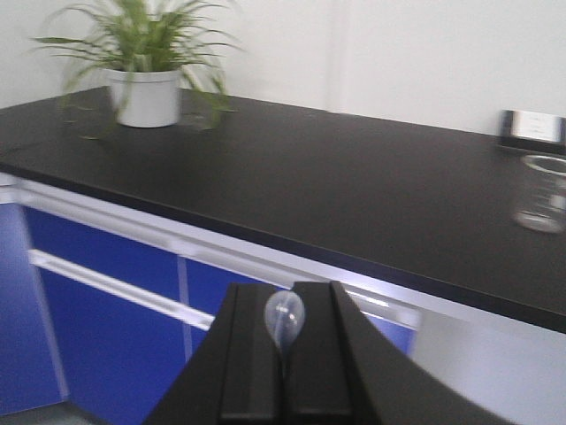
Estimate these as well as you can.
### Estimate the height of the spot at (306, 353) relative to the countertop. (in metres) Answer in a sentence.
Measured up from the countertop, the spot at (306, 353) is at 0.262 m.

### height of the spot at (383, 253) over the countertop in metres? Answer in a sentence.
Relative to the countertop, the height of the spot at (383, 253) is 0.000 m.

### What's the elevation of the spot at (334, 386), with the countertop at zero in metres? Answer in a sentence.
The spot at (334, 386) is 0.264 m above the countertop.

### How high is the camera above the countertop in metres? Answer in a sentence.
The camera is 0.330 m above the countertop.

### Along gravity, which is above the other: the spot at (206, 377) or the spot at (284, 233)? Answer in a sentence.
The one that's higher is the spot at (206, 377).

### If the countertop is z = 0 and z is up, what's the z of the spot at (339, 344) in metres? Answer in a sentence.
Measured up from the countertop, the spot at (339, 344) is at 0.262 m.

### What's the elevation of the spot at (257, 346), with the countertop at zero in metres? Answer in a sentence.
The spot at (257, 346) is 0.263 m above the countertop.

